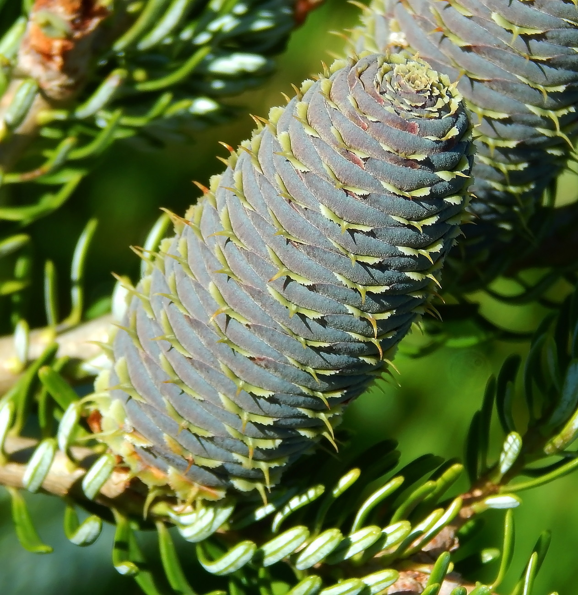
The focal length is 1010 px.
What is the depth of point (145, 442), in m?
0.121
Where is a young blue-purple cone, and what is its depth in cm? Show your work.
Pixel: (289, 279)
Edges: (147, 482), (436, 75)
Size in pixels = sqrt((436 - 147)^2 + (482 - 75)^2) = 499 px
Actual size: about 5.5 cm
Distance from the camera = focal length * actual size / size in pixels = 1010 * 5.5 / 499 = 11.1 cm
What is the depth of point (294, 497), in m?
0.126
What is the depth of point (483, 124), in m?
0.129
